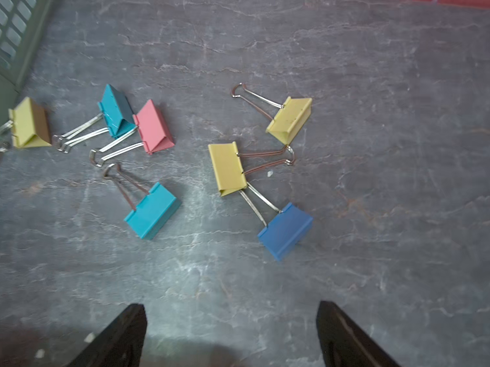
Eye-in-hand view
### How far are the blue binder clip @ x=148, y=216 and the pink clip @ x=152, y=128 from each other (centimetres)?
9.7

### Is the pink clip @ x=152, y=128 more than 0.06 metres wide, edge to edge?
Nope.

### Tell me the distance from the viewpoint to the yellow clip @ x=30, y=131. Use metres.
0.252

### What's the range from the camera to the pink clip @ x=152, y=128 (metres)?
0.253

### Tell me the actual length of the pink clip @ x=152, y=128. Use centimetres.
5.3

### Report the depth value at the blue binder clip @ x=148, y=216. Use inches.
8.8

